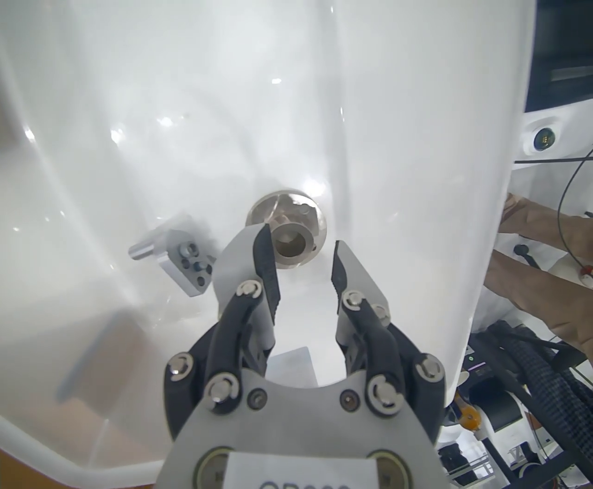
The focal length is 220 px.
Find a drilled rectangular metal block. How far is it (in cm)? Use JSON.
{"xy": [187, 265], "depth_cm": 13.4}
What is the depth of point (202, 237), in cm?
15.0
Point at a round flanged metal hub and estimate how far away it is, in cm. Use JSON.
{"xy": [287, 226], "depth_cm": 14.0}
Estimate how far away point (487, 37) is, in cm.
13.1
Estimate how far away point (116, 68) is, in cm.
10.3
